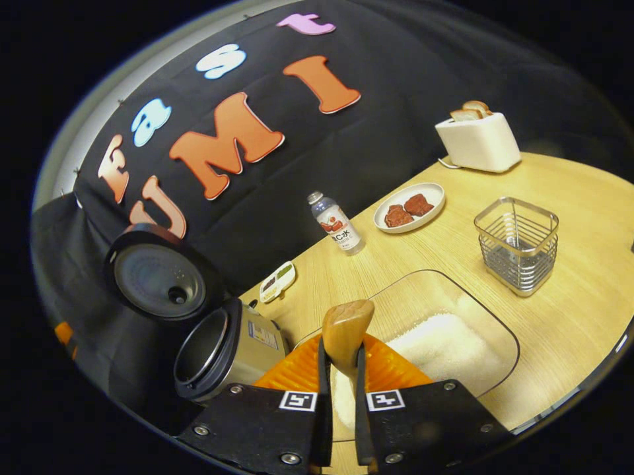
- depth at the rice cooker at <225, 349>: 22 centimeters
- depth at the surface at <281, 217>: 77 centimeters
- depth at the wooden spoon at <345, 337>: 10 centimeters
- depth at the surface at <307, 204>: 76 centimeters
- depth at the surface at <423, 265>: 35 centimeters
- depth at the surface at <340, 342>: 10 centimeters
